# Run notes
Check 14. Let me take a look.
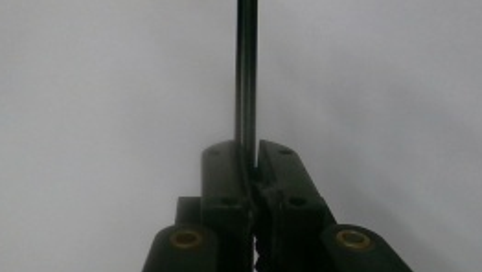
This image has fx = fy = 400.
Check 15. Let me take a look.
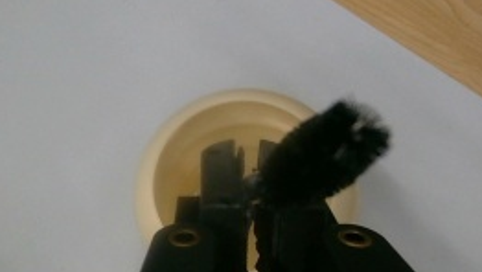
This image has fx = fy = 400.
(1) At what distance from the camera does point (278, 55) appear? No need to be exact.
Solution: Its depth is about 318 mm.
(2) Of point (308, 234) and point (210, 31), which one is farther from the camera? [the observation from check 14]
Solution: Farther: point (210, 31)
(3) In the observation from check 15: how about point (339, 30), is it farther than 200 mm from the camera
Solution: yes
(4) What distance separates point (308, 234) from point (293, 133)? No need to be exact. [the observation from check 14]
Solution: About 119 mm apart.
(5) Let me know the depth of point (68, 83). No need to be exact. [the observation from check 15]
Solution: Somewhere near 319 mm.
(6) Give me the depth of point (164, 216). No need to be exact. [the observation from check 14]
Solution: Looks like 181 mm.
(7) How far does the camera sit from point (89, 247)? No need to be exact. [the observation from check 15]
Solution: Depth: 263 mm.
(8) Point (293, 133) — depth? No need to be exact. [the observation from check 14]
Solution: Maybe 194 mm.
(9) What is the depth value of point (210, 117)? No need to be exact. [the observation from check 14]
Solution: About 197 mm.
